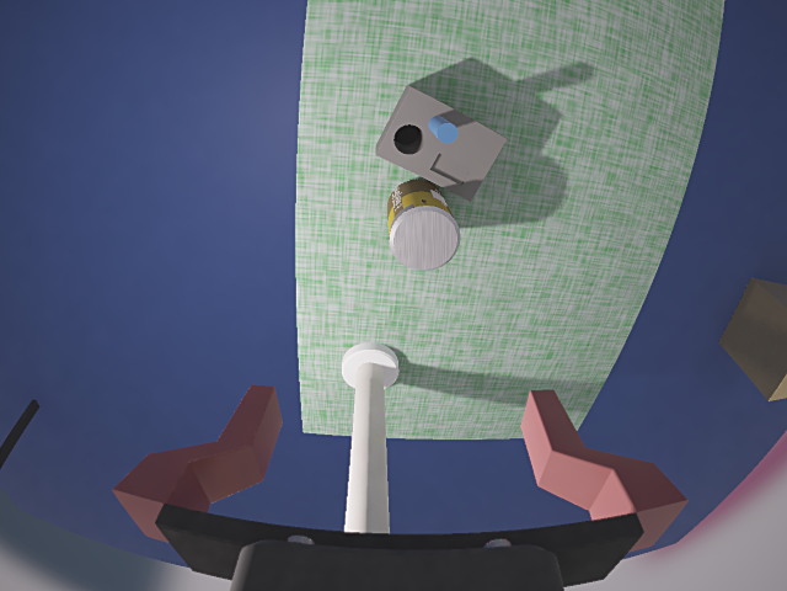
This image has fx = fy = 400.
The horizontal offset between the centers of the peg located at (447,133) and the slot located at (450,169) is 5.2 cm.
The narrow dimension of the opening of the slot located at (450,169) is 2.1 cm.
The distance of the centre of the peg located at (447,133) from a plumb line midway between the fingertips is 6.5 cm.
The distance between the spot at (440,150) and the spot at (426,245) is 10.3 cm.
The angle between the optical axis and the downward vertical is 32 deg.
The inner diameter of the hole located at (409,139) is 3.3 cm.
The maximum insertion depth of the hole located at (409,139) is 6.0 cm.
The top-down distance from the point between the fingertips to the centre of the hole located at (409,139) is 3.1 cm.
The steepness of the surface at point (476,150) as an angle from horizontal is 0 deg.
